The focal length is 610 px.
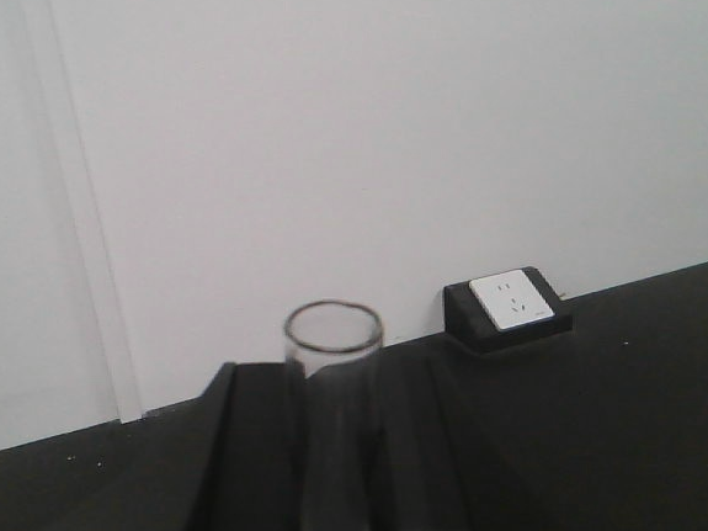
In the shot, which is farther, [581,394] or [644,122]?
[644,122]

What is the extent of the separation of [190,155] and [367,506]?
0.63 m

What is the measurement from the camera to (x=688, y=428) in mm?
616

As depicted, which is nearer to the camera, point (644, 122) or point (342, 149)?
point (342, 149)

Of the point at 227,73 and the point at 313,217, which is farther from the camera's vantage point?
the point at 313,217

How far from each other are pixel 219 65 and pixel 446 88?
28.6cm

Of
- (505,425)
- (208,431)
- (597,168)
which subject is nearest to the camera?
(208,431)

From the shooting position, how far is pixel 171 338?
2.356ft

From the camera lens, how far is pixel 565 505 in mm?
528

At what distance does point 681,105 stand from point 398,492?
1002 millimetres

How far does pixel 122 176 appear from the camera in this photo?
2.136 ft

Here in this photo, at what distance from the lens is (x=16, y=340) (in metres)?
0.65

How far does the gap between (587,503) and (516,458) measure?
0.08 meters

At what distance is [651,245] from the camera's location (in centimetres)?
97.3

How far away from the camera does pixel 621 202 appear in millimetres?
928

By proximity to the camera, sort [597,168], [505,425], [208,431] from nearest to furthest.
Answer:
[208,431] < [505,425] < [597,168]

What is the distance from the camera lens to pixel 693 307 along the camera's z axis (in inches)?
34.30

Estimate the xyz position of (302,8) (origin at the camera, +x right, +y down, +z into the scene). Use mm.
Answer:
(-58, -290, 679)

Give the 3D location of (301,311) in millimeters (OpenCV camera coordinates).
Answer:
(-9, 8, 106)

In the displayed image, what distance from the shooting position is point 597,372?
2.392 feet

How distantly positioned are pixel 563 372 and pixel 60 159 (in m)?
0.61

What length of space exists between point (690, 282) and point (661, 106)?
10.51 inches

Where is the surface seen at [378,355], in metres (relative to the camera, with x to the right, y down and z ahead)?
(0.004, 0.016, 0.106)
